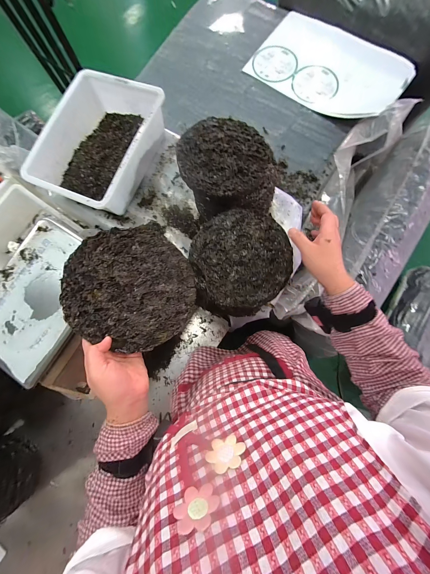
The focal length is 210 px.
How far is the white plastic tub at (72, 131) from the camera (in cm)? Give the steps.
Edge pixels: (130, 79), (71, 199)
Real size: about 38.1 cm
Apparent size = sqrt((130 - 71)^2 + (199 - 79)^2) = 134 px
Depth = focal length * real size / apparent size = 210 * 38.1 / 134 = 59.7 cm
